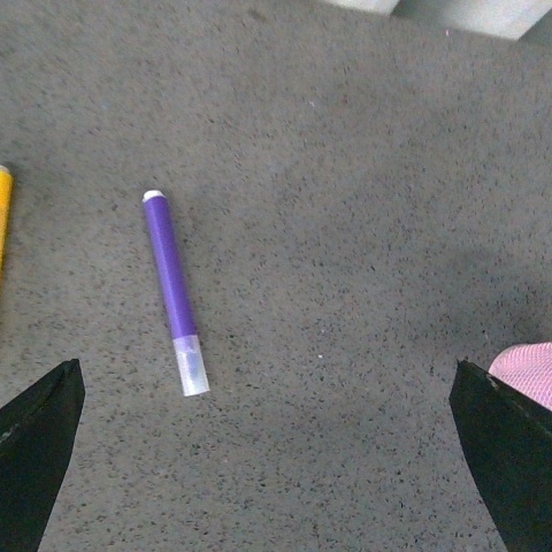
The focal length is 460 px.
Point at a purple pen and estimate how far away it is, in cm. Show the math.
Location: (182, 327)
Edge pixels: (153, 190), (197, 393)
Span in the image = sqrt((197 - 153)**2 + (393 - 190)**2) = 208 px
Physical span ~ 12.9 cm
Distance from the camera = focal length * physical span / span in the image = 460 * 12.9 / 208 = 28.5 cm
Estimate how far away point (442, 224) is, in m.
0.34
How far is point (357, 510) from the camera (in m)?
0.27
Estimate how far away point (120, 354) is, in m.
0.27
